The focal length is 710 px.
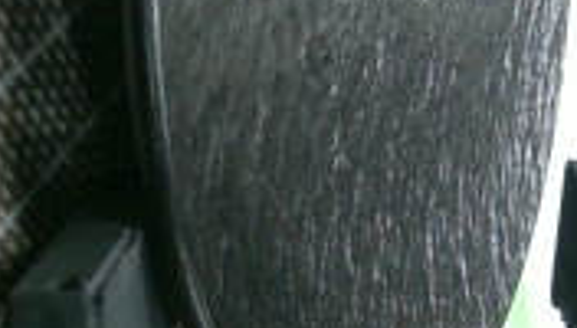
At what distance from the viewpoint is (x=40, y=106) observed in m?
0.089

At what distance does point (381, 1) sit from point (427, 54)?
28 millimetres

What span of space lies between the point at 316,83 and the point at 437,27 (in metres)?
0.059

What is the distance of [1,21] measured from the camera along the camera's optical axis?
83 millimetres

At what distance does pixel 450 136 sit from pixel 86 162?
111 millimetres

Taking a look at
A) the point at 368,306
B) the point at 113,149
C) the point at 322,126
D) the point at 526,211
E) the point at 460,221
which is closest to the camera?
the point at 113,149

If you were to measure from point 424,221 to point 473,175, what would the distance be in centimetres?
3.4

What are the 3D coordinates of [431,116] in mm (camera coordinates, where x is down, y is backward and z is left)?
(-12, -171, -35)

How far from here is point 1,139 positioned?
8.5cm

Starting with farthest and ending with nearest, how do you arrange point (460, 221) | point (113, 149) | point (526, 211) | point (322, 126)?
point (526, 211) > point (460, 221) > point (322, 126) > point (113, 149)

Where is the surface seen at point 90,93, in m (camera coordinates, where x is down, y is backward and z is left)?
(-0.009, -0.096, 0.026)

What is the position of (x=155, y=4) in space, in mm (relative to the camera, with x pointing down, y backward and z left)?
(-16, -72, 13)

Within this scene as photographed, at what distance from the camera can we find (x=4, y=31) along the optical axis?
0.273 feet

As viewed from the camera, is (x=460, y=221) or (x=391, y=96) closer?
(x=391, y=96)

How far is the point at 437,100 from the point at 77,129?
10.3cm

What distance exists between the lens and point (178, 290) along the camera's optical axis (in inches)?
2.86

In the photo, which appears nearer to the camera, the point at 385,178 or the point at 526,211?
the point at 385,178

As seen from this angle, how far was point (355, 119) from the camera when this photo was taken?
0.454 ft

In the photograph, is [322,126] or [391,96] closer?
[322,126]

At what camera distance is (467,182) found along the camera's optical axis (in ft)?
0.641

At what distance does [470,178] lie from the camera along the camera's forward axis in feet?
0.651

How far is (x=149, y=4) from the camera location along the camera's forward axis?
71mm
